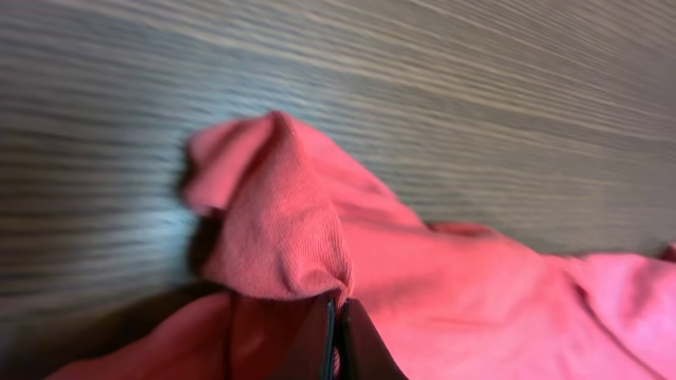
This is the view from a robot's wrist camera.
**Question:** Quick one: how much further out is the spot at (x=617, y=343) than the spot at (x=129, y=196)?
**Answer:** ~5.7 in

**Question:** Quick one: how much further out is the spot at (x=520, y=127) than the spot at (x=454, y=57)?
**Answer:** ~1.1 in

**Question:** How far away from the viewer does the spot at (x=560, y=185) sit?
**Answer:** ~9.2 in

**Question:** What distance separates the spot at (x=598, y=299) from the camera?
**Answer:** ~9.5 in

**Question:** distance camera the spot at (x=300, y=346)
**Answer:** ~2.5 in

